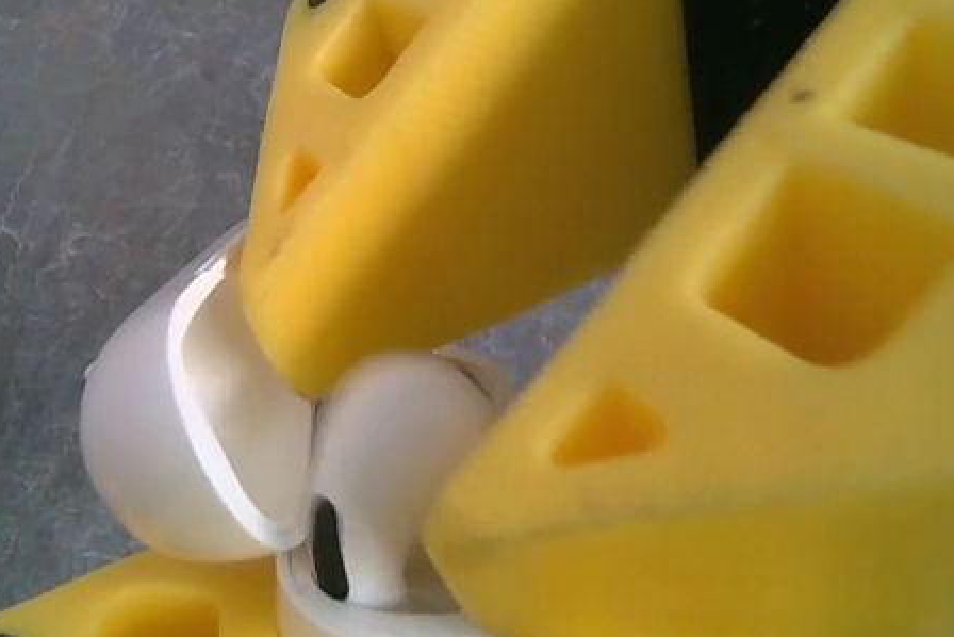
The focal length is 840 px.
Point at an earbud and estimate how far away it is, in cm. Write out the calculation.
Pixel: (399, 425)
Edges: (321, 586), (437, 354)
Size in pixels = √((437 - 321)² + (586 - 354)²) = 259 px
Real size ≈ 2.0 cm
Depth = focal length × real size / size in pixels = 840 × 2.0 / 259 = 6.5 cm
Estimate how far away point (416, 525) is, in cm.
6.4
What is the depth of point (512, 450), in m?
0.051
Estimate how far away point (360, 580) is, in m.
0.063
